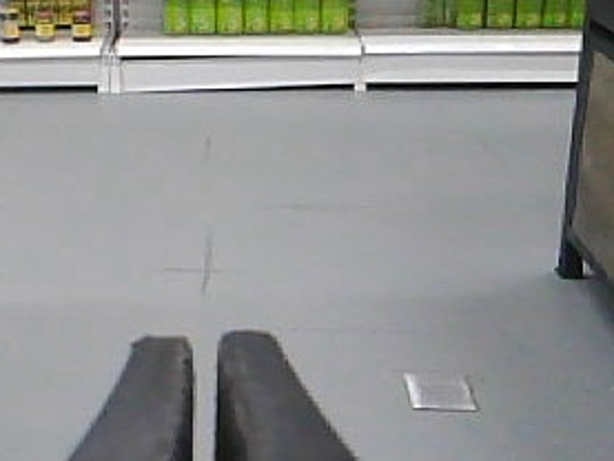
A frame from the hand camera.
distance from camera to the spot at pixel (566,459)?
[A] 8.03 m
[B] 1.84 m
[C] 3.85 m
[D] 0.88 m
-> B
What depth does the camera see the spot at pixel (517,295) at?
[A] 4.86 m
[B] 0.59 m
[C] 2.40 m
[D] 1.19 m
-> C
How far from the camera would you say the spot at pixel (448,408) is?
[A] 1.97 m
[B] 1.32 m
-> A
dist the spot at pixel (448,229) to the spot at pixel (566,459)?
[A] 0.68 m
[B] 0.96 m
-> B
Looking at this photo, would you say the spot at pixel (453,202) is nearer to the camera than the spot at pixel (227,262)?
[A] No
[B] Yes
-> A
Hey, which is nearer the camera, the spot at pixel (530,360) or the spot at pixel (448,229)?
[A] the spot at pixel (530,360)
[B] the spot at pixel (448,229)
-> A
